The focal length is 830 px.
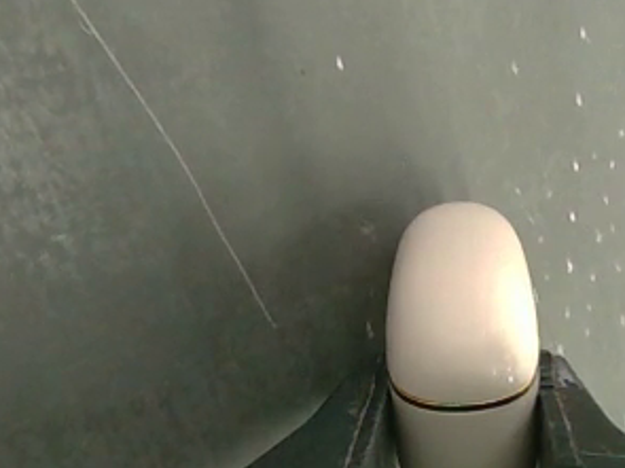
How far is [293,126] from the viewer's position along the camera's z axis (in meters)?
0.139

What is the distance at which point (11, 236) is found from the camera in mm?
114

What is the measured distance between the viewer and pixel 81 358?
0.399ft

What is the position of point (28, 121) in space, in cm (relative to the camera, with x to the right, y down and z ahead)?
(-3.6, -1.4, 11.4)

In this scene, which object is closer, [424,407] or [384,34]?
[424,407]

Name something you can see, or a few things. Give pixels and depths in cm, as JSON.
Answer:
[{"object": "pale peach charging case", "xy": [462, 333], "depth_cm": 11.4}]

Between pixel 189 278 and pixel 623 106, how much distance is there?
0.407ft

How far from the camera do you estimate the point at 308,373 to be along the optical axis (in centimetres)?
14.7

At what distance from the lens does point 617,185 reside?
20.2 cm

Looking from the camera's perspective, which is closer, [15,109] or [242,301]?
[15,109]

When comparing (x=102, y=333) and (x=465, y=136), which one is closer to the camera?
(x=102, y=333)

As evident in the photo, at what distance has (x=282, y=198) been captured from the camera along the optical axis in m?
0.139

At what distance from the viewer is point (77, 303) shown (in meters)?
0.120

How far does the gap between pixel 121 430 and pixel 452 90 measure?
3.39 inches

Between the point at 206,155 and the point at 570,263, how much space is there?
10.2 cm

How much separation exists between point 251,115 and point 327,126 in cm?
1.5

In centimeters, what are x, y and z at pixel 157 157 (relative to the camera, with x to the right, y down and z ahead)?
(-2.2, -1.1, 12.5)

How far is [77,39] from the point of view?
11.7 cm
